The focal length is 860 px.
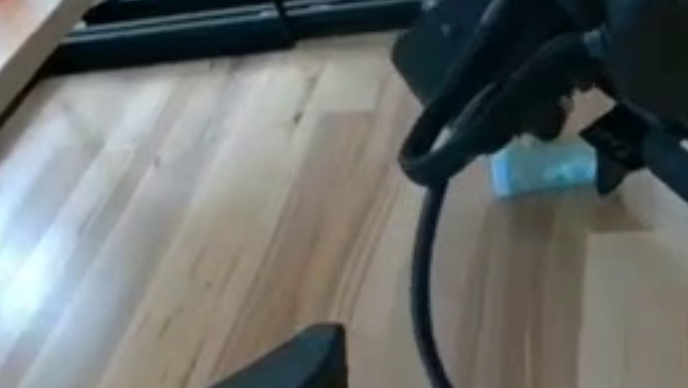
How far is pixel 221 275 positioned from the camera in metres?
0.46

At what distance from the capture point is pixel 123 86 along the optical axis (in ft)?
2.14

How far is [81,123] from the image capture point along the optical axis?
0.63 m

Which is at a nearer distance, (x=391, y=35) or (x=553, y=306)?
(x=553, y=306)

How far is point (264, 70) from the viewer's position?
2.008ft

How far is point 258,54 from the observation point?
631mm

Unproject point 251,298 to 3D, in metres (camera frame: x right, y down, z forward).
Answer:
(-0.045, 0.053, 0.443)

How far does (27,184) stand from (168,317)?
18.9 cm

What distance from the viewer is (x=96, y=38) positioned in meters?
0.68

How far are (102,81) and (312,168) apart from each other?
23.4cm

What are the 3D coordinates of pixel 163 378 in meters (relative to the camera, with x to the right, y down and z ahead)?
(-0.083, 0.087, 0.419)

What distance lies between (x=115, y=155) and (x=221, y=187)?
0.329ft

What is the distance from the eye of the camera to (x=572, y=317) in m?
0.37

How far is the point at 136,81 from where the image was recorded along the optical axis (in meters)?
0.65

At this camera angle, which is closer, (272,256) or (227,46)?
(272,256)

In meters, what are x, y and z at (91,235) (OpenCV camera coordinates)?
(-0.144, 0.024, 0.525)

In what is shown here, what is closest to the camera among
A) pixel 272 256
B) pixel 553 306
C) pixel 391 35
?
pixel 553 306

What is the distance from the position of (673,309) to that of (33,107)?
0.49 m

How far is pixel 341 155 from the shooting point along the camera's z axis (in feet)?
1.67

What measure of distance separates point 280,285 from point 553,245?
13.9 cm

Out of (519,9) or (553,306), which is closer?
(519,9)

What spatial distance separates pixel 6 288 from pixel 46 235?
4.3 cm

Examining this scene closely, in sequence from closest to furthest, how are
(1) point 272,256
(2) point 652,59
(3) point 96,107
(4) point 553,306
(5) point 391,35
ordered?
(2) point 652,59 < (4) point 553,306 < (1) point 272,256 < (5) point 391,35 < (3) point 96,107
